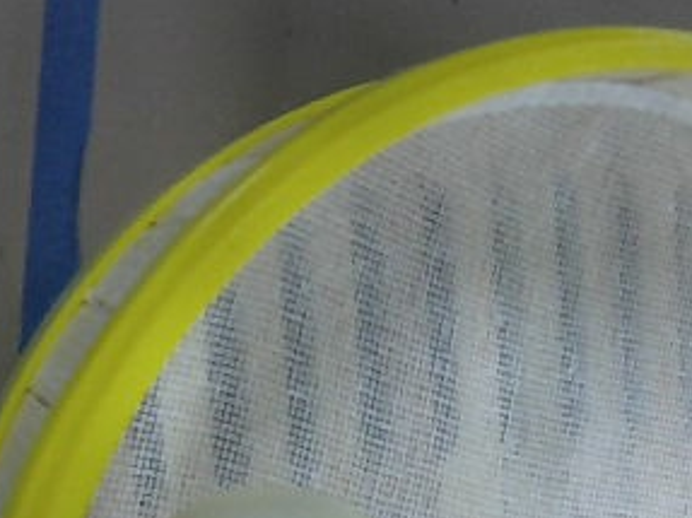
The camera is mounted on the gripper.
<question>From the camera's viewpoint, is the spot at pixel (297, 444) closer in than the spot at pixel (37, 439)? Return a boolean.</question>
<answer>False</answer>
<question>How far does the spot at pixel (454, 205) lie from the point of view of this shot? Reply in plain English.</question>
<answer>Measured from the camera, the spot at pixel (454, 205) is 205 millimeters away.</answer>
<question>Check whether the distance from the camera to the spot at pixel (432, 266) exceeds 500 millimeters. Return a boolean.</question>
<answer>False</answer>
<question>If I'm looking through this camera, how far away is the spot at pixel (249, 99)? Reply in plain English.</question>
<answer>From the viewpoint of this photo, the spot at pixel (249, 99) is 218 millimeters away.</answer>
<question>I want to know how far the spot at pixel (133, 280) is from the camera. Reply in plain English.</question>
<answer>In camera coordinates, the spot at pixel (133, 280) has a depth of 165 millimeters.</answer>
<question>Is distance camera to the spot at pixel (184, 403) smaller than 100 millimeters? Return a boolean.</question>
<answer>False</answer>
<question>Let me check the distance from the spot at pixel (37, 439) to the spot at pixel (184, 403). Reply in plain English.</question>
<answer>The Euclidean distance from the spot at pixel (37, 439) to the spot at pixel (184, 403) measures 32 millimeters.</answer>
